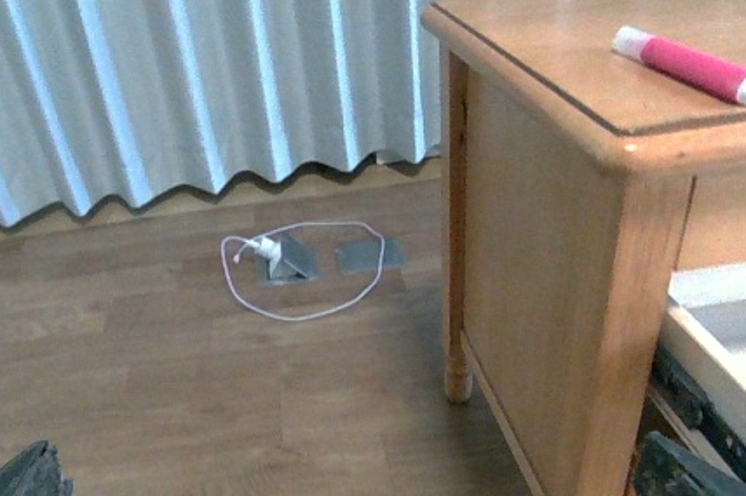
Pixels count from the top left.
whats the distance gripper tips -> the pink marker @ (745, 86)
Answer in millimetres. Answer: 368 mm
